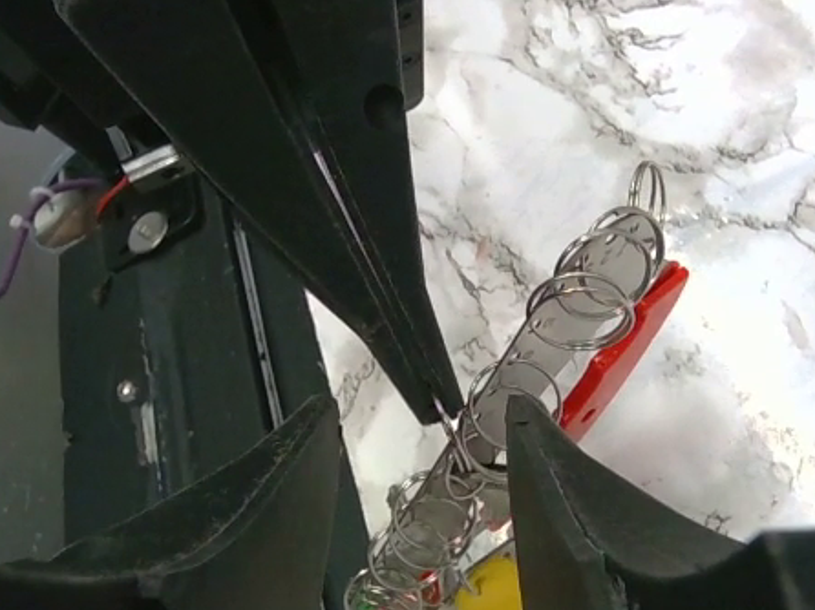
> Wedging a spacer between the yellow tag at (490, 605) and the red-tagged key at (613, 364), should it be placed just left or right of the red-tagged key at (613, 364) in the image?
left
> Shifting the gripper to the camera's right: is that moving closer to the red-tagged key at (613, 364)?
yes
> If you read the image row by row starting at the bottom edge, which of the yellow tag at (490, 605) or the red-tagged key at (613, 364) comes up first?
the yellow tag
